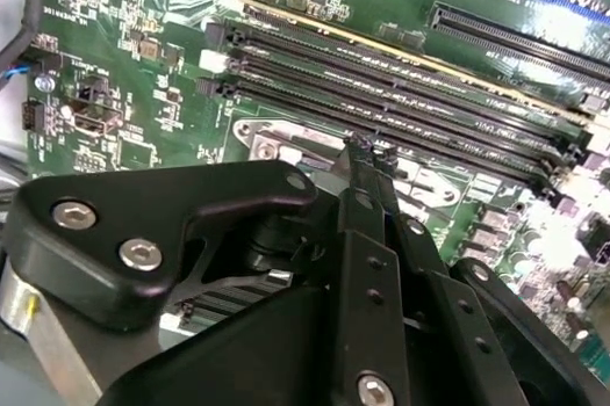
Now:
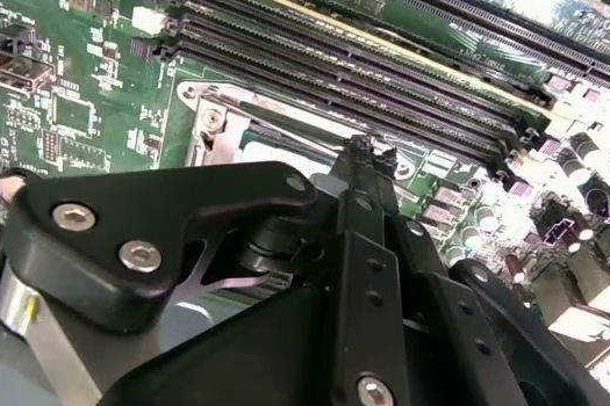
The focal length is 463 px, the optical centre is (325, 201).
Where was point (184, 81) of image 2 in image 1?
[239, 120]
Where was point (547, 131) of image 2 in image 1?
[589, 147]
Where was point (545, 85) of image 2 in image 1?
[581, 105]
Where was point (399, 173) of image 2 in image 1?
[444, 199]
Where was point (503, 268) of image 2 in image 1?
[555, 295]
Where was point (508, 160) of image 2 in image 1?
[553, 178]
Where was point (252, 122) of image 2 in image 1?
[304, 155]
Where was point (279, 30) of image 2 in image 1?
[329, 67]
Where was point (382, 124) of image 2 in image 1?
[427, 151]
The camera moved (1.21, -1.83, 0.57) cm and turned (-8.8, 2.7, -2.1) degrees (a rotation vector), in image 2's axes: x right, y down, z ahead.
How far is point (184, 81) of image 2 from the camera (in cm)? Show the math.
In image 1: (239, 120)
Lens distortion: small
Without the rotation = (239, 120) rotated by (8.8, -2.7, 2.1) degrees = (217, 39)
Disparity in y = 39 - 81 = -42 px
Pixels from centre = 39 - 201 = -162 px
Depth = (focal length * move down - pixels from centre * move ahead) / disparity = (463 * (-1.83) - (-162) * 0.57) / (-42) = (-847.29 - (-92.34)) / (-42) = -754.95 / (-42) = 18.0 cm
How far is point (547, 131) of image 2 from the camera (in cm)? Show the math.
In image 1: (589, 147)
Lens distortion: small
Without the rotation = (589, 147) rotated by (8.8, -2.7, 2.1) degrees = (571, 85)
Disparity in y = 85 - 131 = -46 px
Pixels from centre = 85 - 201 = -116 px
Depth = (focal length * move down - pixels from centre * move ahead) / disparity = (463 * (-1.83) - (-116) * 0.57) / (-46) = (-847.29 - (-66.12)) / (-46) = -781.17 / (-46) = 17.0 cm
